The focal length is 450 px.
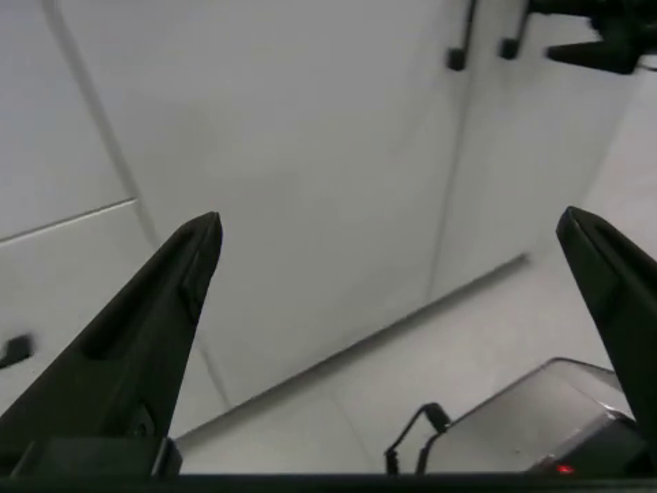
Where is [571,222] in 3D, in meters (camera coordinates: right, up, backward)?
(0.067, 0.007, -0.119)

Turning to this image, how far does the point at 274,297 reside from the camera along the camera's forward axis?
594mm

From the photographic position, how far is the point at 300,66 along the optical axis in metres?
0.414

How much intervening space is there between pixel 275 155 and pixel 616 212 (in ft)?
3.455

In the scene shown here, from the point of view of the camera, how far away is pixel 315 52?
413mm

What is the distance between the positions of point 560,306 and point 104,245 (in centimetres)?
90.6

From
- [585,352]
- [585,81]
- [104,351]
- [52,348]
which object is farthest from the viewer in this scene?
[585,352]

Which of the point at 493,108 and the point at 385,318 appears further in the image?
the point at 385,318

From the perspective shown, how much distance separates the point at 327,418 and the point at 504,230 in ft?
1.532

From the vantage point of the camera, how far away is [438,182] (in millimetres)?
621

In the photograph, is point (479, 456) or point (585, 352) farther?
point (585, 352)

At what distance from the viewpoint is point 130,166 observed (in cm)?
39.5

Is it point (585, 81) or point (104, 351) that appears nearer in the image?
point (104, 351)

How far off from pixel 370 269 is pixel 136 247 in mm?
330

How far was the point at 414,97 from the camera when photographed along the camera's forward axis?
50.4 cm

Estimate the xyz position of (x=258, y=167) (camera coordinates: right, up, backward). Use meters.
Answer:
(-0.070, 0.079, -0.459)

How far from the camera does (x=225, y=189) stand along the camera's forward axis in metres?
0.454

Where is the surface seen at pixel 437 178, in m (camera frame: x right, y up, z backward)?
(0.151, 0.094, -0.615)

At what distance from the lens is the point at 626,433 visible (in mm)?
541

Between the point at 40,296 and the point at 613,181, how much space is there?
1.378 metres

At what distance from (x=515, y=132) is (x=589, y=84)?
147mm

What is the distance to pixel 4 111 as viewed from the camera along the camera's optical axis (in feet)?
1.088

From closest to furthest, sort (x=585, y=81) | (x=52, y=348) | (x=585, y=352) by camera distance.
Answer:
(x=52, y=348), (x=585, y=81), (x=585, y=352)
